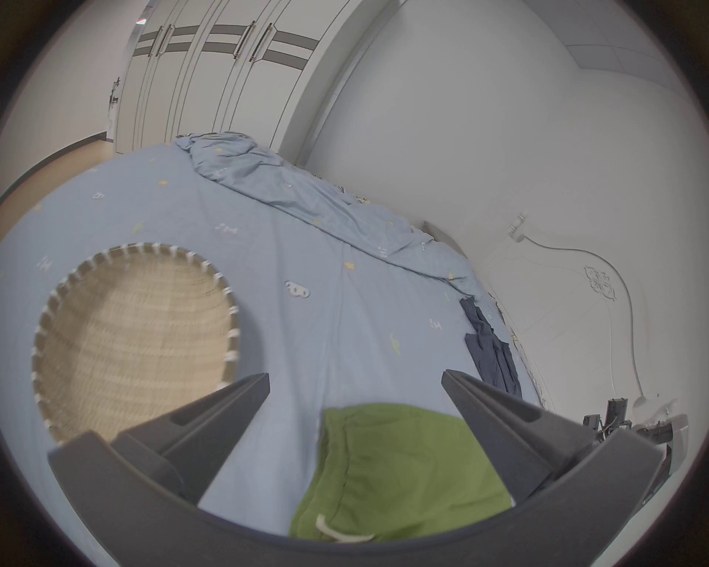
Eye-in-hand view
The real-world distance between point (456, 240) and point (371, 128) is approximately 123 centimeters.
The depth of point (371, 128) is 117 centimeters.
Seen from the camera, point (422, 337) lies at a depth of 47 centimeters.
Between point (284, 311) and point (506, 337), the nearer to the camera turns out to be point (284, 311).
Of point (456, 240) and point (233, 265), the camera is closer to point (233, 265).
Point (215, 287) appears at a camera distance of 22 centimeters.
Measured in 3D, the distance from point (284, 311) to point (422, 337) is 34 centimeters.
